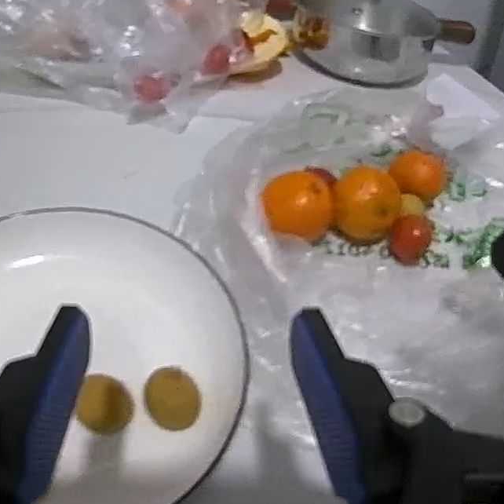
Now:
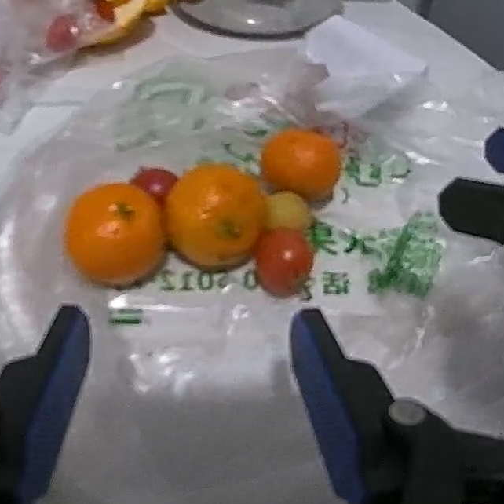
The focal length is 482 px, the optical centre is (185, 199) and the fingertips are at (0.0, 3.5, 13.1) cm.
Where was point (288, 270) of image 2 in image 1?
[418, 243]
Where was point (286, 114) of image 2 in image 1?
[411, 139]
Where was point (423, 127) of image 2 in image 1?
[497, 161]
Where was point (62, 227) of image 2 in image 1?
[259, 199]
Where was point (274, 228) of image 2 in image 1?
[405, 215]
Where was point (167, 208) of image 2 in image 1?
[335, 193]
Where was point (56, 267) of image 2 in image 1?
[263, 225]
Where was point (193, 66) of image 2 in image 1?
[346, 97]
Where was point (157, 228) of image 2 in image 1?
[329, 206]
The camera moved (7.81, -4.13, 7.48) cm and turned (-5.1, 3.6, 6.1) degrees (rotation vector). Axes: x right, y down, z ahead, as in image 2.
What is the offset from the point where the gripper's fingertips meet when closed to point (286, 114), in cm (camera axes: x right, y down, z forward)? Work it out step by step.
Same point in image 1: (411, 139)
Lens distortion: too large to triangulate
Depth by eye ≈ 23.1 cm
Right of the camera = (x - centre x) × depth / focal length = (286 - 185) × 23.1 / 482 = 4.8 cm
Down from the camera = (y - centre y) × depth / focal length = (114 - 199) × 23.1 / 482 = -4.1 cm
From the fingertips = (right, down, depth) - fingertips = (4.8, -4.1, 23.1) - (0.0, 3.5, 13.1) = (4.8, -7.6, 10.0) cm
If I closed now, would that point be between the fingertips? no
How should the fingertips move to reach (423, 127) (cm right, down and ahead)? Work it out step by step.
Same point in image 1: (497, 161)
Lens distortion: too large to triangulate
Depth by eye ≈ 25.6 cm
Right of the camera ≈ 13.9 cm
Down from the camera ≈ -4.2 cm
From the fingertips = (right, down, depth) - fingertips = (13.9, -4.2, 25.6) - (0.0, 3.5, 13.1) = (13.9, -7.7, 12.5) cm
If I closed now, would that point be between the fingertips? no
